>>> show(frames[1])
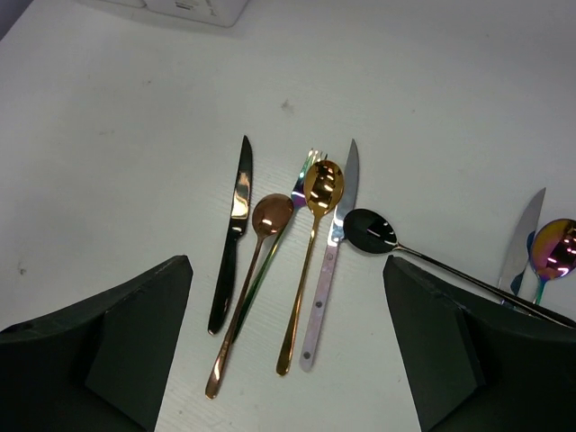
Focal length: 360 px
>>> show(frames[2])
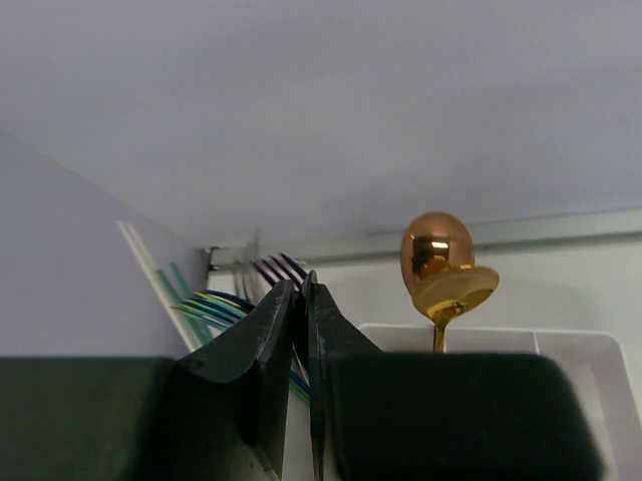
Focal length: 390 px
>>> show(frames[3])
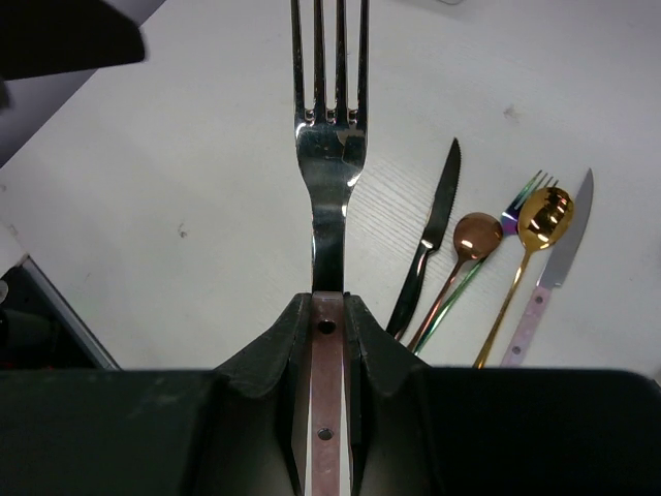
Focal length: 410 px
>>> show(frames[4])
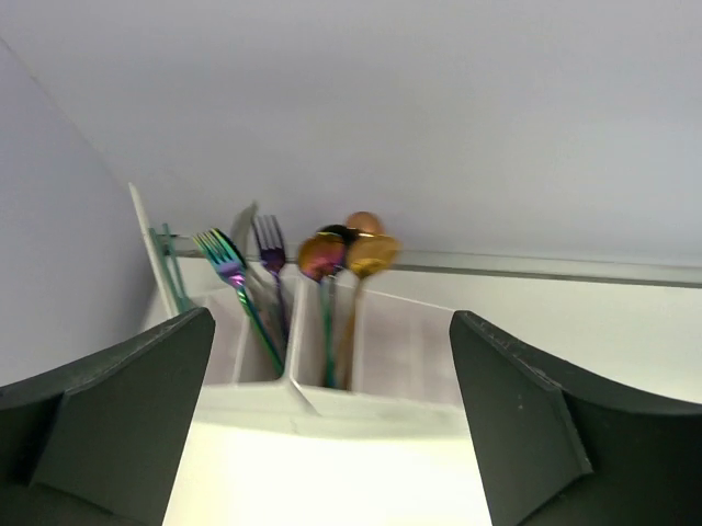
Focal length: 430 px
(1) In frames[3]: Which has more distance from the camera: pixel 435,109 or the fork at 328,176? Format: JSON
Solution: {"estimate": "pixel 435,109"}
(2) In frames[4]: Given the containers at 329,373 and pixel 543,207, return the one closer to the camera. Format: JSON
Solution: {"estimate": "containers at 329,373"}
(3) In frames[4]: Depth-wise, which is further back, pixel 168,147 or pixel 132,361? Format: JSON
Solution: {"estimate": "pixel 168,147"}
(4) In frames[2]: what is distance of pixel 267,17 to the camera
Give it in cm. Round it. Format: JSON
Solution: {"estimate_cm": 18}
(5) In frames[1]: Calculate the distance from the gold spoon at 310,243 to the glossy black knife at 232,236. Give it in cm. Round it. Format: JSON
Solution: {"estimate_cm": 8}
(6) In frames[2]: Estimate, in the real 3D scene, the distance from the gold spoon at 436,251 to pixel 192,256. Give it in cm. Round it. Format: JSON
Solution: {"estimate_cm": 35}
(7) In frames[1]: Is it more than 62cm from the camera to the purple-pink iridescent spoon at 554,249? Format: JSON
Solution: {"estimate": false}
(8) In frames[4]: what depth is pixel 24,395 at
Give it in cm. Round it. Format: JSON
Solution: {"estimate_cm": 7}
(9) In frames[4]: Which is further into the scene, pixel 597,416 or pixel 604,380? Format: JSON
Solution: {"estimate": "pixel 604,380"}
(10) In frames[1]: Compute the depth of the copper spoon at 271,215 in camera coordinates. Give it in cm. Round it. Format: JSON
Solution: {"estimate_cm": 36}
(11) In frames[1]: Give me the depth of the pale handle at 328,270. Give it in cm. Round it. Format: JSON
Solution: {"estimate_cm": 34}
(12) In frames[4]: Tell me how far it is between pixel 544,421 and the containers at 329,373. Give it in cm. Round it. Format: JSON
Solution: {"estimate_cm": 32}
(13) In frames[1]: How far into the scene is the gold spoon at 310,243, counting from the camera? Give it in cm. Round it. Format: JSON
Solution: {"estimate_cm": 35}
